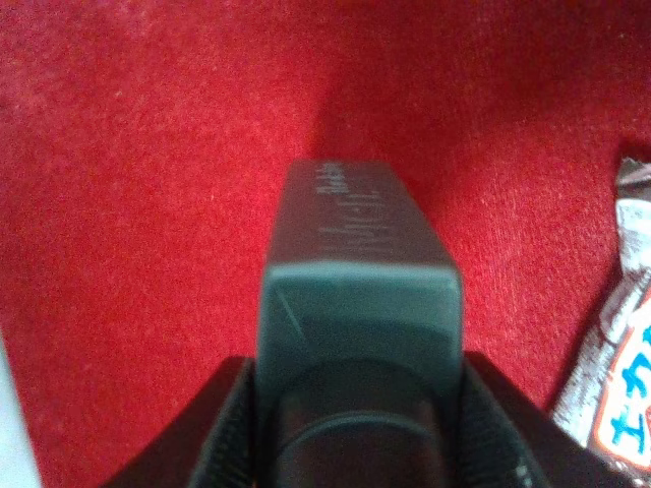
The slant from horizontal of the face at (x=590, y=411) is 32°.
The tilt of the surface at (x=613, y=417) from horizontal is 9°.
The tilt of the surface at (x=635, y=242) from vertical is 26°.
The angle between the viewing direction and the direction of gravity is 19°.
